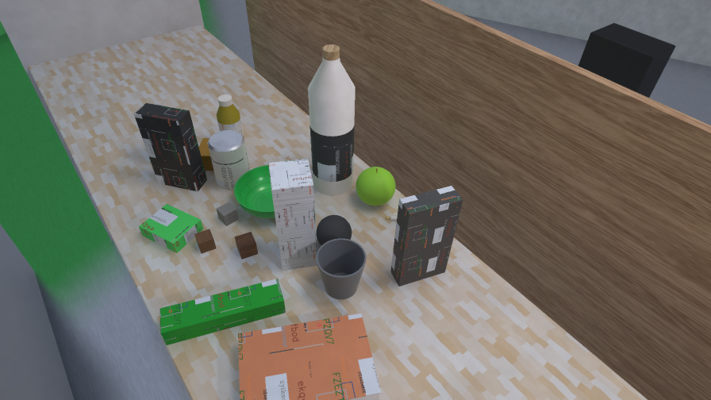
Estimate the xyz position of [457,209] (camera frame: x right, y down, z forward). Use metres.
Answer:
(0.161, 0.014, 0.736)

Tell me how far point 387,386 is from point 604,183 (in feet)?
1.669

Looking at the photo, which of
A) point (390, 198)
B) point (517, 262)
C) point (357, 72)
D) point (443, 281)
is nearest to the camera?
point (443, 281)

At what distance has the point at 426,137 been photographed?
3.811 feet

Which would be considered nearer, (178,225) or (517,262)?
(178,225)

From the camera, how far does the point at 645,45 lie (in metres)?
1.921

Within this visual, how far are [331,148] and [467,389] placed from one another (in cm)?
48.8

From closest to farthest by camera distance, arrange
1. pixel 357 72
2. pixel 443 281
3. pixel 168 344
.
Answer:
1. pixel 168 344
2. pixel 443 281
3. pixel 357 72

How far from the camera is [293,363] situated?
2.229 feet

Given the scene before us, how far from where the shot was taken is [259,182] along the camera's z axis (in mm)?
992

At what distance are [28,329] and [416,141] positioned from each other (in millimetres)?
1199

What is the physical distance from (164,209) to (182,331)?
0.946 ft

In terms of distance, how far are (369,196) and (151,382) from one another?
1048mm

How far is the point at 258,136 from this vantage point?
114.4cm

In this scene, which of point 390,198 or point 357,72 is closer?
point 390,198

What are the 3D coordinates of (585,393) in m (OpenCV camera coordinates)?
(0.342, 0.287, 0.692)

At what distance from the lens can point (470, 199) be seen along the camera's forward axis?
112.1 cm

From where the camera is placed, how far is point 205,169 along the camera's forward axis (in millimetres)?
1044

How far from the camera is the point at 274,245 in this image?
889 mm

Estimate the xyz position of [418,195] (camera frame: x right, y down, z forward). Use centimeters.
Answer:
(9.9, -0.7, 73.0)

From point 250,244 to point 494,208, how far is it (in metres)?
0.557

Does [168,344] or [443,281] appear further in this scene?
[443,281]

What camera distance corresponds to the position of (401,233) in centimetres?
75.2
